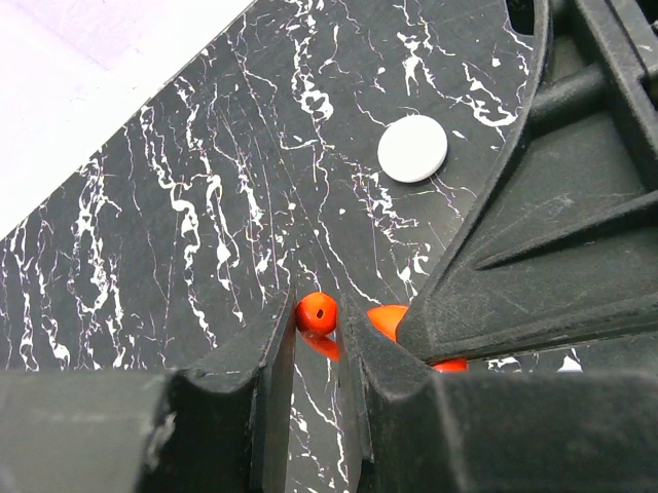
The white round disc at <412, 151>: how wide, in m? Answer: 0.048 m
